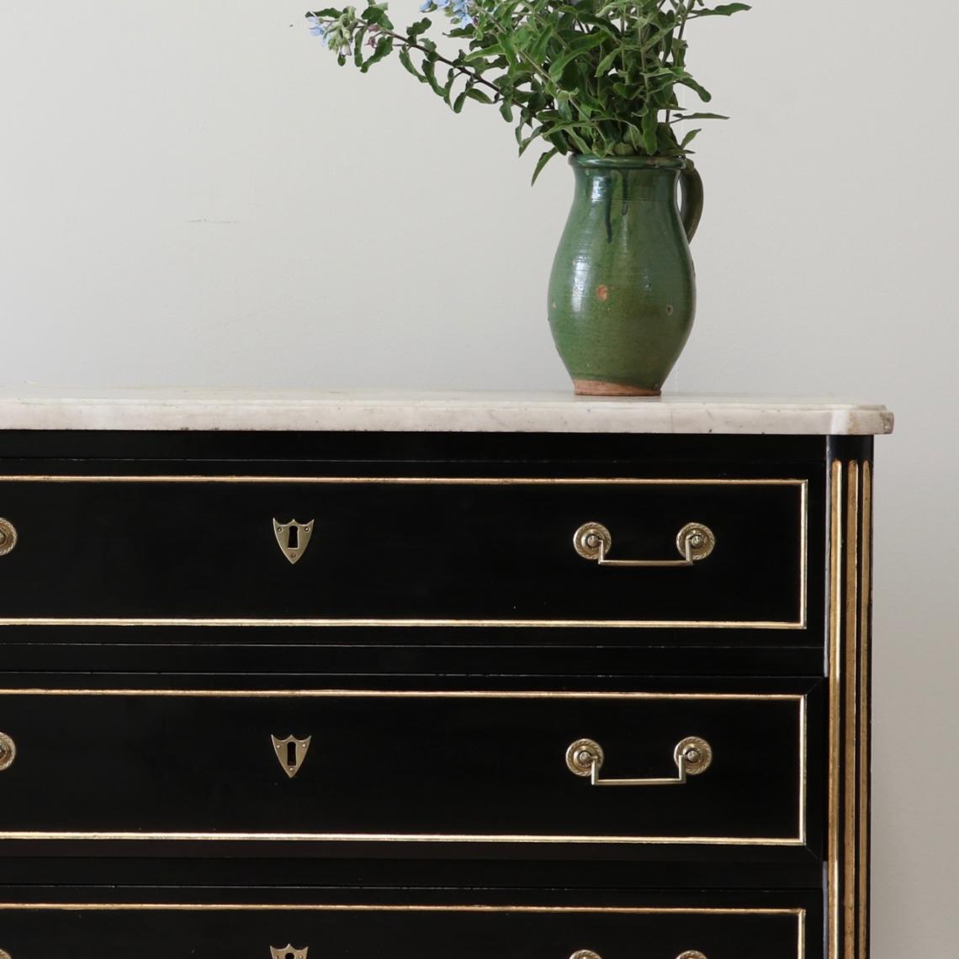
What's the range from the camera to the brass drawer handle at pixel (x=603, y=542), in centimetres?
Close to 178.7 cm.
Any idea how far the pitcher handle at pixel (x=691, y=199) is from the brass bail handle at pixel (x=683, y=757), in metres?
Roughly 0.627 m.
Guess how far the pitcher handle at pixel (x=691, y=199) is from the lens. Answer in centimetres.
The pitcher handle at pixel (x=691, y=199) sits about 202.1 cm away.
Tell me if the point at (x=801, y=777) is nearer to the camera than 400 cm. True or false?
True
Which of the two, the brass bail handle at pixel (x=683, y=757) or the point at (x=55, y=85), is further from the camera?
The point at (x=55, y=85) is deeper.
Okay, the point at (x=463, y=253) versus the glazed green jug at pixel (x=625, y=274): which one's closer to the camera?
That would be the glazed green jug at pixel (x=625, y=274).
